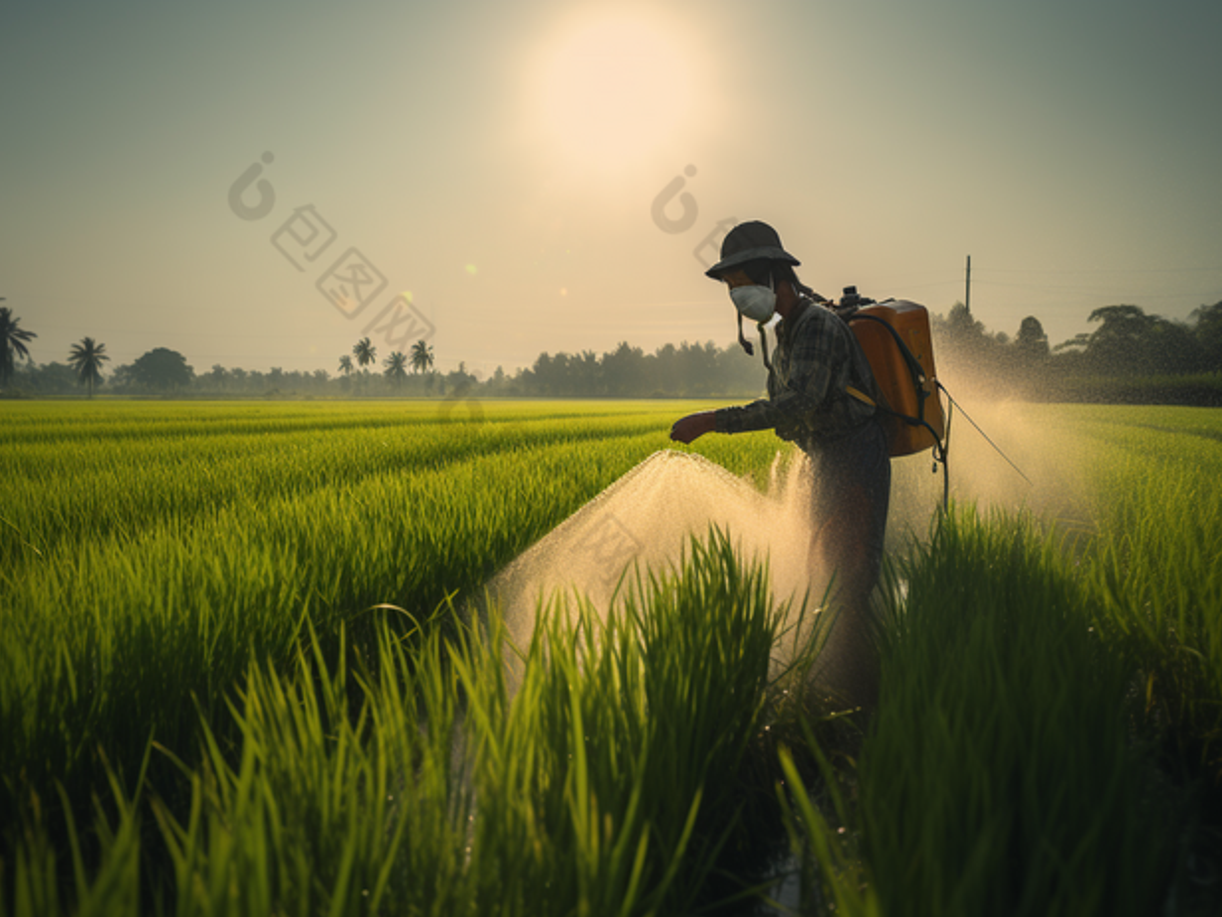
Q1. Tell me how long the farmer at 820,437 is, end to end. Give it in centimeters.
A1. ~155.1 centimeters

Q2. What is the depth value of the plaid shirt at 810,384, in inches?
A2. ~87.8 inches

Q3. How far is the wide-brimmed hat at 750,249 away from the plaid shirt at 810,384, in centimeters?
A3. ~45.7 centimeters

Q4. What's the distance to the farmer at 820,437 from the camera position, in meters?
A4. ~2.402 meters

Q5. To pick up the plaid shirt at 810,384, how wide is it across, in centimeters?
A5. ~47.3 centimeters

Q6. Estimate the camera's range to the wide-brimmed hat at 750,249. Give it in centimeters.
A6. ~228.0 centimeters

